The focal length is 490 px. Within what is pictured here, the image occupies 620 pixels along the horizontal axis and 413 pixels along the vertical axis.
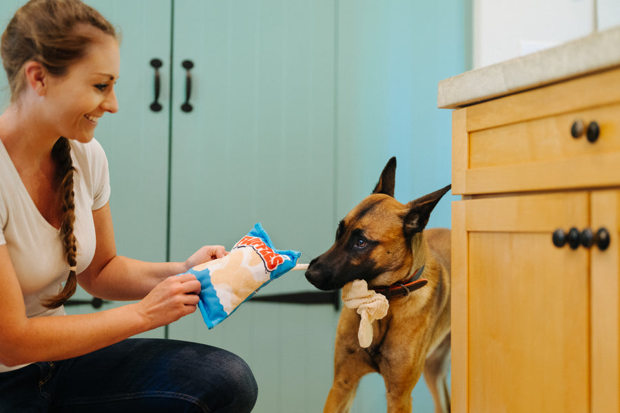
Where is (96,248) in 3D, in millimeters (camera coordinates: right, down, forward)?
(-548, 109, 1267)

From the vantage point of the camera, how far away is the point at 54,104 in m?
0.98

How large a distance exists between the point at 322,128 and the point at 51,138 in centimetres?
119

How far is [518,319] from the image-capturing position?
37.5 inches

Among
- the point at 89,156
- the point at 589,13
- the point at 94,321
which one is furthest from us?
the point at 589,13

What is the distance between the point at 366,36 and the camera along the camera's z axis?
2.09 metres

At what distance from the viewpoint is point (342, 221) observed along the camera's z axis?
1.39 meters

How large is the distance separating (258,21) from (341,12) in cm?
35

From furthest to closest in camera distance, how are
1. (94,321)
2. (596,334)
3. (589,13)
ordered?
(589,13), (94,321), (596,334)

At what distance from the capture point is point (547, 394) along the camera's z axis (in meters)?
0.89

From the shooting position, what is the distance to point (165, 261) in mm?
1929

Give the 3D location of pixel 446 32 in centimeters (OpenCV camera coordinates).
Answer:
(59, -75, 214)

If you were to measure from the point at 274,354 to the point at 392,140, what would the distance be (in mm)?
1015

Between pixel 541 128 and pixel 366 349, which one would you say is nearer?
pixel 541 128

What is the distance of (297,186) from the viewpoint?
204cm

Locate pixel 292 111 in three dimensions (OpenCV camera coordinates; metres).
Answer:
(-0.07, -0.39, 2.04)

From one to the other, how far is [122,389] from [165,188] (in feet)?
3.30

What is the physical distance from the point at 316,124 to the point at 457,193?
1.06 m

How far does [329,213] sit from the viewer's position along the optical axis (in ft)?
6.78

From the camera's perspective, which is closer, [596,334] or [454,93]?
[596,334]

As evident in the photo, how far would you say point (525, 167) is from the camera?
0.93 m

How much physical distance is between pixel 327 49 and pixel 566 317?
152 cm
